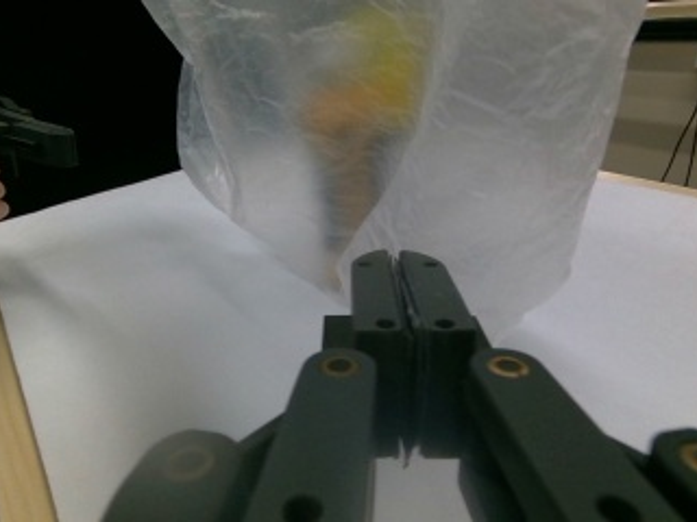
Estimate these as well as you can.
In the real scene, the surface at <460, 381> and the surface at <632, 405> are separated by 206mm, point to point.
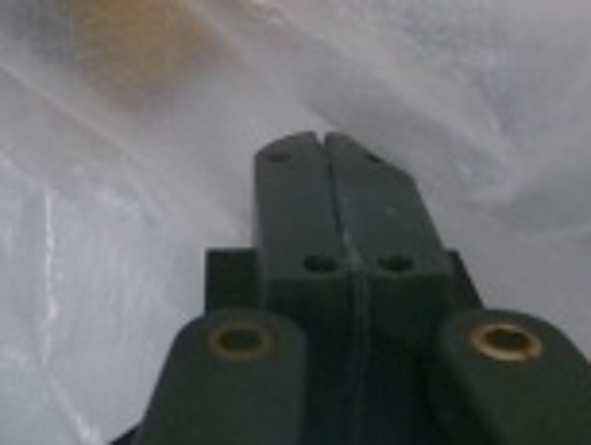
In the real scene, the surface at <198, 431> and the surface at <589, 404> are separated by 29mm, point to point.
